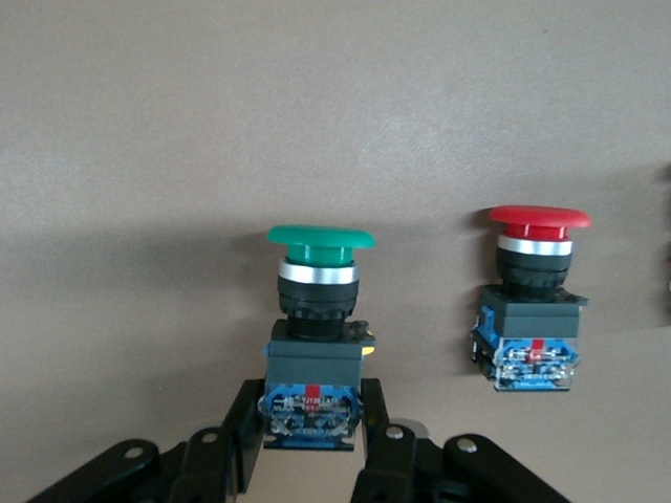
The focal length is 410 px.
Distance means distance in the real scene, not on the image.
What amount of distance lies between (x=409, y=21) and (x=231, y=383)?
7.08 inches

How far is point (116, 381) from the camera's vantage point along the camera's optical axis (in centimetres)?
18.8

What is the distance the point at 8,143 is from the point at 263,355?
14.2cm

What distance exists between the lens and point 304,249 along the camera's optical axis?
0.13 m

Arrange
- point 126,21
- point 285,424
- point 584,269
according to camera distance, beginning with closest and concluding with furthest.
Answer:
point 285,424 < point 126,21 < point 584,269

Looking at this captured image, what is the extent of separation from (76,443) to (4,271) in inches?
3.41

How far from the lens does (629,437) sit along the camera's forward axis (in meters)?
0.21

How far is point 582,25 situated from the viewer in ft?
0.57

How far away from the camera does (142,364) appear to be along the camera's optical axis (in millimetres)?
187

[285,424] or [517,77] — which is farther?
[517,77]

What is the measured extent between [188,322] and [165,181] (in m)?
0.06

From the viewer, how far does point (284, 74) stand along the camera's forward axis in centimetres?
17.2

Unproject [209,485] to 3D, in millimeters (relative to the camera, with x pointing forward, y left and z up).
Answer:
(88, 28, -51)

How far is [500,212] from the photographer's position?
0.550ft

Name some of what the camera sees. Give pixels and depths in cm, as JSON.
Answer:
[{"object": "green-capped push button", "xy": [318, 314], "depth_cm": 13.3}, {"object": "red-capped button", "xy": [533, 304], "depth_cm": 16.2}]

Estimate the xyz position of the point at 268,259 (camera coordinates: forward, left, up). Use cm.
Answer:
(18.3, 3.1, -0.3)

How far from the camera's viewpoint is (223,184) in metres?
0.18
